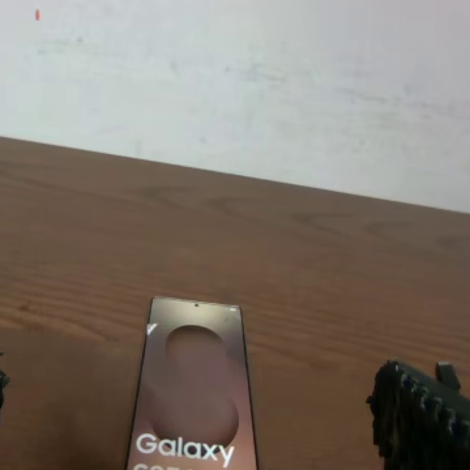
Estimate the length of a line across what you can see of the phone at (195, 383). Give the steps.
Real size ≈ 7.7 cm
Opposite edges: (139, 383), (248, 383)
Apparent size = 248 - 139 = 109 px
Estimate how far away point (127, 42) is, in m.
0.533
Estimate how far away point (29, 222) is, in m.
0.432
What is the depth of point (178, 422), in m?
0.265
